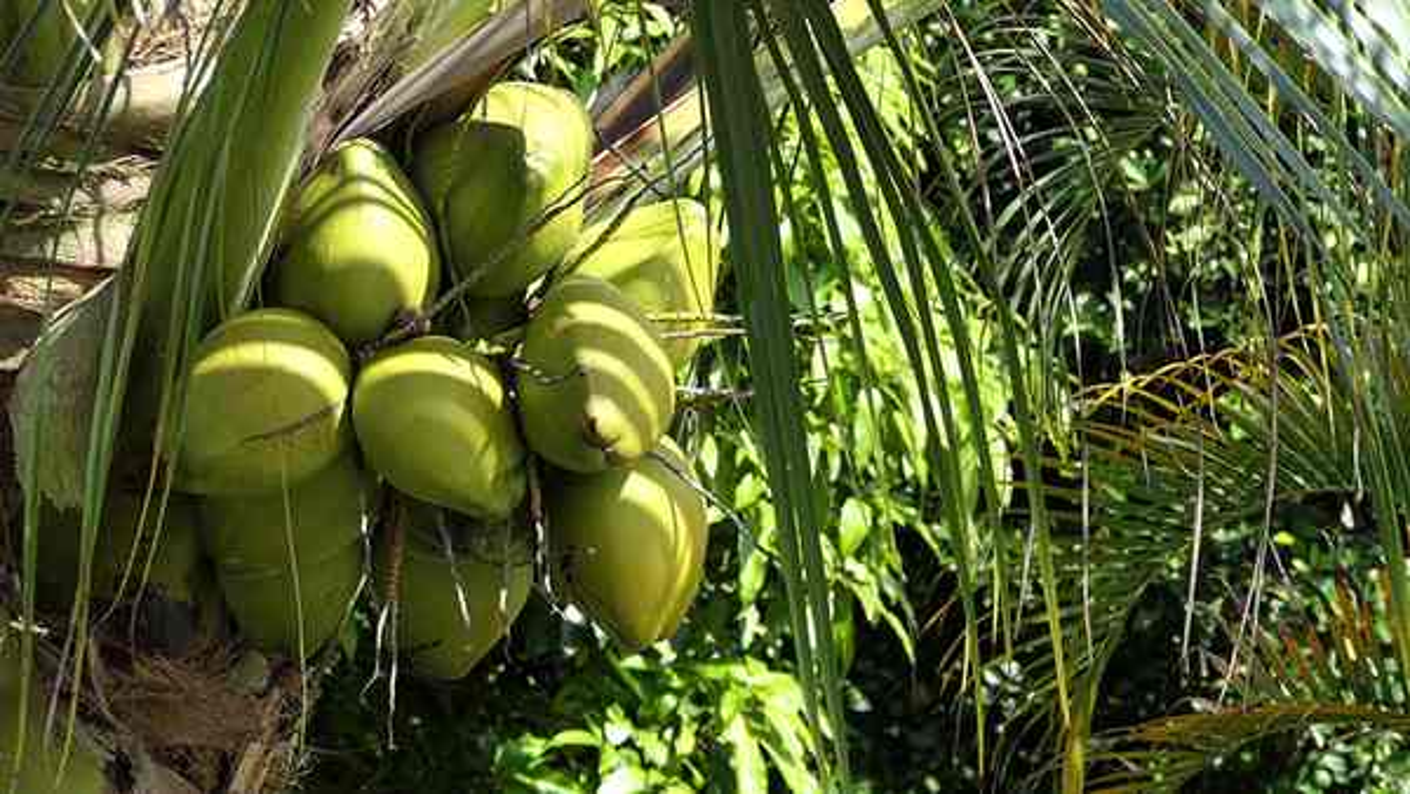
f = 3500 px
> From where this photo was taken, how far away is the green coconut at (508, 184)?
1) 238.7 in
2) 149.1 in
2
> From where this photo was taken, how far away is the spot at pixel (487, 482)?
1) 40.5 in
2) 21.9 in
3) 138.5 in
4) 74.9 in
3
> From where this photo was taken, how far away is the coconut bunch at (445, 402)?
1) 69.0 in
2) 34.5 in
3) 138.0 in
3
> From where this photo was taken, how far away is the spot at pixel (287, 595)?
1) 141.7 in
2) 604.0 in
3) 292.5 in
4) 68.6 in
1
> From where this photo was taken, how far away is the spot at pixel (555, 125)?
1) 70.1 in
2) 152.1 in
2
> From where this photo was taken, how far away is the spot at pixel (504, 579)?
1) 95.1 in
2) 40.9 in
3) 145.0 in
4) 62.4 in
3
